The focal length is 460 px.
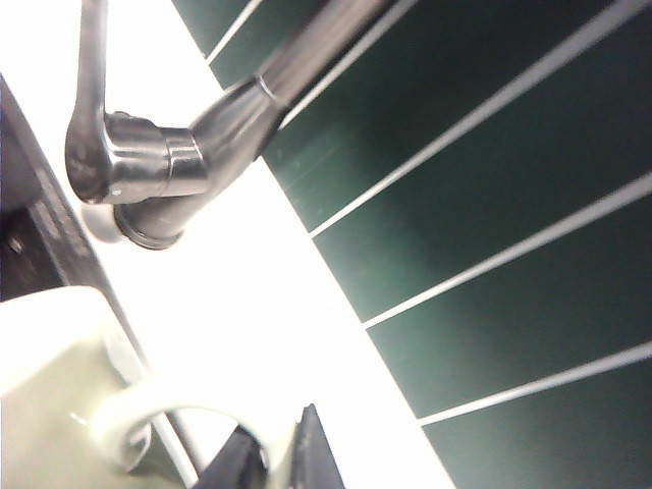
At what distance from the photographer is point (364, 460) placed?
1.136 ft

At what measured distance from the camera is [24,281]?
260 millimetres

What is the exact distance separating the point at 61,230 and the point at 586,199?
11.55 inches

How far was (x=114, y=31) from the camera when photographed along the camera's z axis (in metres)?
0.363

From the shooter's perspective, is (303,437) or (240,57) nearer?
(303,437)

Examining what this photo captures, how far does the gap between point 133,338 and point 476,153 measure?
22.8cm

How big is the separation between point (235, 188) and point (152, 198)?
8.4 cm

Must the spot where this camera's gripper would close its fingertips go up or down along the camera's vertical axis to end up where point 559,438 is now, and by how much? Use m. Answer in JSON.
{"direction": "down", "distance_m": 0.081}

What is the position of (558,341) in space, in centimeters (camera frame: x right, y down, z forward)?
(13.2, 5.7, 27.0)

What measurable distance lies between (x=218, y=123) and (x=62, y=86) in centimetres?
14.9

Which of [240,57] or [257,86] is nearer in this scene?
[257,86]

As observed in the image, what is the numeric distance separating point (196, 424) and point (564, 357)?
0.719 ft

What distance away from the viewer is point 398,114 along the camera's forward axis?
29.4 centimetres

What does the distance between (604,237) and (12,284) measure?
33.1 centimetres

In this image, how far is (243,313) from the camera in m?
0.342

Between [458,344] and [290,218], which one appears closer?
[458,344]

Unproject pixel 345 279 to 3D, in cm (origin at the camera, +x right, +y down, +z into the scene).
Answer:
(1.0, 2.7, 33.5)

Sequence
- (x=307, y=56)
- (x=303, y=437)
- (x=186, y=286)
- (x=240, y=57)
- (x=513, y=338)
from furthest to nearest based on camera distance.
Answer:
(x=240, y=57)
(x=186, y=286)
(x=513, y=338)
(x=307, y=56)
(x=303, y=437)

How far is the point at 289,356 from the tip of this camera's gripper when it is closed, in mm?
264

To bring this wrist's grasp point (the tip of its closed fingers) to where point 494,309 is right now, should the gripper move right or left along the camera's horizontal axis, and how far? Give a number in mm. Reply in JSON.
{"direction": "right", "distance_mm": 109}

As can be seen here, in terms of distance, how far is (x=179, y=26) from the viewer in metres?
0.380

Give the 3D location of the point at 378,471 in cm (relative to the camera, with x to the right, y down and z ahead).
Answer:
(3.4, 16.7, 34.2)

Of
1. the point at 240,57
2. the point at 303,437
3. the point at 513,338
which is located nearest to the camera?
the point at 303,437

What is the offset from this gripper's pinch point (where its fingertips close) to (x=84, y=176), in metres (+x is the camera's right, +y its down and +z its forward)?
(-0.114, -0.070, 0.135)

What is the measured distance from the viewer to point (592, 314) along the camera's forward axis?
259 millimetres

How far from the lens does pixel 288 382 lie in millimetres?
339

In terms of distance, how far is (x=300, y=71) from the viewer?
235 millimetres
